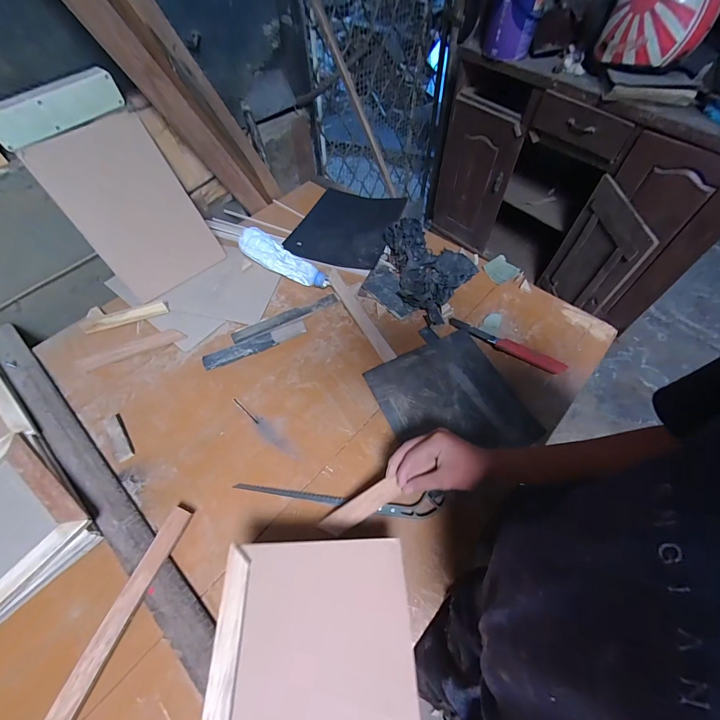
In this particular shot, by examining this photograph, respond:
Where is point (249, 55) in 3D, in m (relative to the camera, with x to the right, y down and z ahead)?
(-0.268, -0.735, 0.845)

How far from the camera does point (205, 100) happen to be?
703 mm

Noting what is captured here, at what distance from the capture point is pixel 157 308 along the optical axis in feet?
2.340

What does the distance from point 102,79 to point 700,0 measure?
1.352 m

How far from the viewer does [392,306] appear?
29.11 inches

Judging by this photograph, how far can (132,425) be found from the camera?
0.598m

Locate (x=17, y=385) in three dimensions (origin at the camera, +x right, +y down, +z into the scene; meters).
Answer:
(-0.609, 0.045, 0.622)

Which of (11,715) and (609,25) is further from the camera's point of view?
(609,25)

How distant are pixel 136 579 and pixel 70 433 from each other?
10.79 inches

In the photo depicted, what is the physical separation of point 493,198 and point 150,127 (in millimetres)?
1244

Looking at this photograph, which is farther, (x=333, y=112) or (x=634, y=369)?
(x=634, y=369)

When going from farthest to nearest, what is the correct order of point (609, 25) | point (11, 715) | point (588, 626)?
point (609, 25) > point (11, 715) > point (588, 626)

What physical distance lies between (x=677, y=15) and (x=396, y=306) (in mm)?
1034

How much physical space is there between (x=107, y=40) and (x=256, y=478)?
739mm

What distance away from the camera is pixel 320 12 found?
25.21 inches

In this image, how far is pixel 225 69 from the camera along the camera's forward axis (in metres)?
0.844

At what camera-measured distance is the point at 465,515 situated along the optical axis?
20.78 inches

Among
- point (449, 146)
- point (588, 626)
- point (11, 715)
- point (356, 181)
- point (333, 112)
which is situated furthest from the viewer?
point (356, 181)

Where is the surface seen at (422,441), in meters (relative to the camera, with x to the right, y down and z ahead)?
(0.086, 0.112, 0.481)

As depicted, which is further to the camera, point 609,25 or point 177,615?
point 609,25

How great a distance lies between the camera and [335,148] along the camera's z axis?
132.8 cm

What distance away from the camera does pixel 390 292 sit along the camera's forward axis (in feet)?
2.478

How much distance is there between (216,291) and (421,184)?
1524 mm
